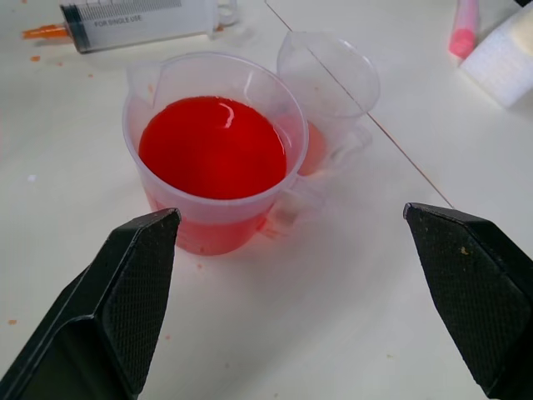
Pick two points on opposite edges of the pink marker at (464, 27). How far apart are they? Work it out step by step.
Physical size ≈ 3.0 cm
Edge pixels: (454, 26), (476, 30)
Apparent size = √((476 - 454)² + (30 - 26)²) = 22 px
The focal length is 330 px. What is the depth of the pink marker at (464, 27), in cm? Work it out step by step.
Distance = focal length × physical size / apparent size = 330 × 3.0 / 22 = 45.0 cm
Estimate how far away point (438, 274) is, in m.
0.085
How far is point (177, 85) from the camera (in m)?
0.183
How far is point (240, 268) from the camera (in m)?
0.233
